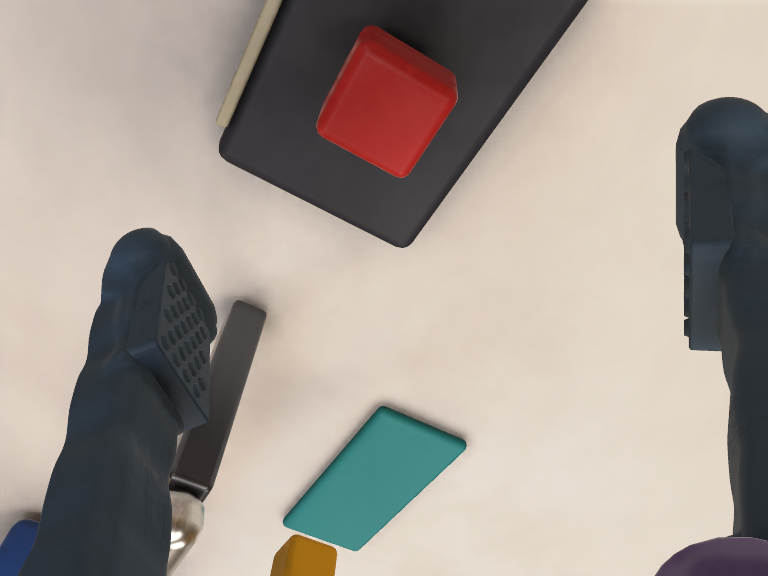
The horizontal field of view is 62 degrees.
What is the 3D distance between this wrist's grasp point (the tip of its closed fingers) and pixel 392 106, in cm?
7.4

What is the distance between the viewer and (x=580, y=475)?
0.391 metres

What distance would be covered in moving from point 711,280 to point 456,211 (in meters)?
0.192

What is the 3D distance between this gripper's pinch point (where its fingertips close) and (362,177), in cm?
12.1

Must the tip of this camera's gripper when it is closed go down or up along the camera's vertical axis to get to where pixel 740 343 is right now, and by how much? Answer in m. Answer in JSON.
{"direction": "down", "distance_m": 0.020}

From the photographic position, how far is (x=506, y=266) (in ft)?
0.978

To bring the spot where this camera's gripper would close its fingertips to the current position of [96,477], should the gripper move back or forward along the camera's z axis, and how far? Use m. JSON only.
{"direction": "back", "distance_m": 0.047}

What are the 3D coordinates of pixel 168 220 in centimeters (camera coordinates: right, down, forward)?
(-10.0, -3.1, 29.3)

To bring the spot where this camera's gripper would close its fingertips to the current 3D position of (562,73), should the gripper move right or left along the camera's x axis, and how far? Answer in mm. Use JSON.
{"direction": "right", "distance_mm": 61}

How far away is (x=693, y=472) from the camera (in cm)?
38.3

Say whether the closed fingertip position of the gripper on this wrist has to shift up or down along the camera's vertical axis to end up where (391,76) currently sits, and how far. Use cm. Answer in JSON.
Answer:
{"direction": "up", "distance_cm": 5.0}

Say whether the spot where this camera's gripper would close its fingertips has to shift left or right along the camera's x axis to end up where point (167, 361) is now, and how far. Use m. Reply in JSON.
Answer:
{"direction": "left", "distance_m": 0.045}

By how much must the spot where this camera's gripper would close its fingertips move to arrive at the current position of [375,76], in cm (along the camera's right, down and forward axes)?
(-1.0, -5.0, 5.5)

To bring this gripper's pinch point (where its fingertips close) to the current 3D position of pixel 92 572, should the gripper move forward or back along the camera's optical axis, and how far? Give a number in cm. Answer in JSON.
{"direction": "back", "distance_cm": 5.9}

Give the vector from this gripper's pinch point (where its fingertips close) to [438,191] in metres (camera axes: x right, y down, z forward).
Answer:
(0.014, -0.025, 0.118)

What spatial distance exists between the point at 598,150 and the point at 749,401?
207mm

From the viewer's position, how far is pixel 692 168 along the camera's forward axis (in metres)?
0.105

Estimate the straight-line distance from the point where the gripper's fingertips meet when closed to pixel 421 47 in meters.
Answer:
0.110

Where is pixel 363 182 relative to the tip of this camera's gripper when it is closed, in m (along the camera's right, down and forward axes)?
(-0.016, -0.029, 0.118)

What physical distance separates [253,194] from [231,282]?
0.173 feet
